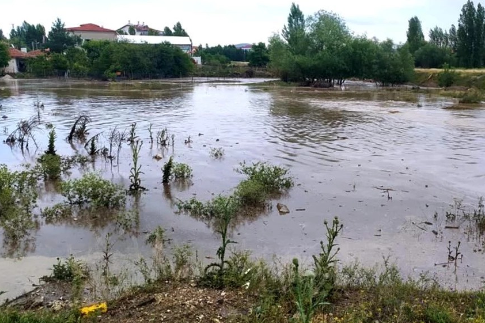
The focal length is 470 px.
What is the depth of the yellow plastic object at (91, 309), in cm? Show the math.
Edges: (79, 310), (107, 306)
Real span ≈ 26.1 cm
Apparent span = √((107 - 79)² + (310 - 306)²) = 28 px
Distance = focal length · real span / apparent span = 470 · 26.1 / 28 = 438.1 cm
